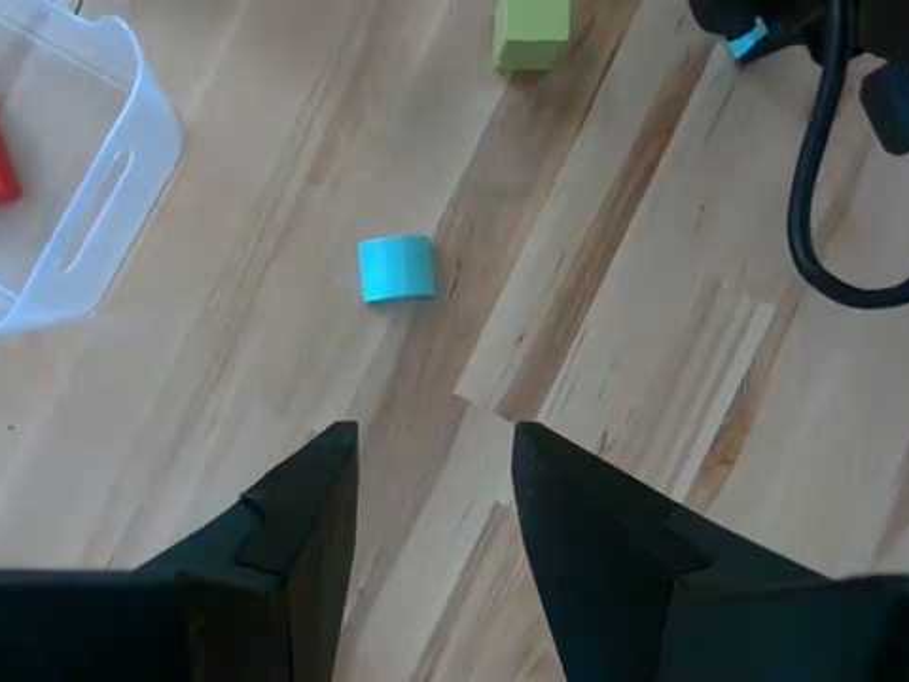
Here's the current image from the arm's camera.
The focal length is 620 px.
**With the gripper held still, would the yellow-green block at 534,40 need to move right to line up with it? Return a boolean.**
false

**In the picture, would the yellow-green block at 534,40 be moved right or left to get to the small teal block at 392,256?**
left

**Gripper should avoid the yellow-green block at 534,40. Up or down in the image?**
down

